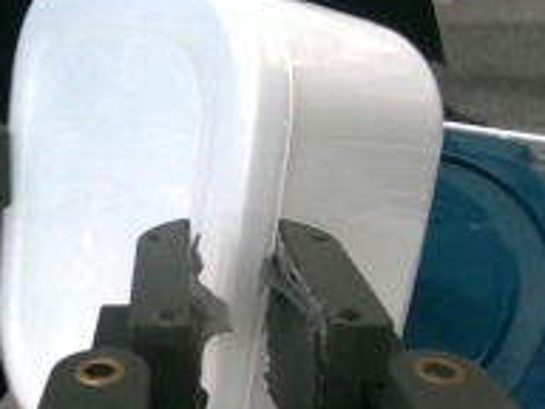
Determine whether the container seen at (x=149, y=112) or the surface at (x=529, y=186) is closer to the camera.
I'd say the container seen at (x=149, y=112).
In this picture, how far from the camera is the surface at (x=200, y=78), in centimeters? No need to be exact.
I'd estimate 13 centimeters.
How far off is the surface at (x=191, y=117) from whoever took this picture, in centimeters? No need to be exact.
Looks like 13 centimeters.
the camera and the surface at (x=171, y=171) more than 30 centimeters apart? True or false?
False.
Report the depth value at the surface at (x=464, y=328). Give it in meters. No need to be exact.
It's 0.19 meters away.
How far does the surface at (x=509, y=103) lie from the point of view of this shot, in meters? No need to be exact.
Roughly 1.61 meters from the viewpoint.
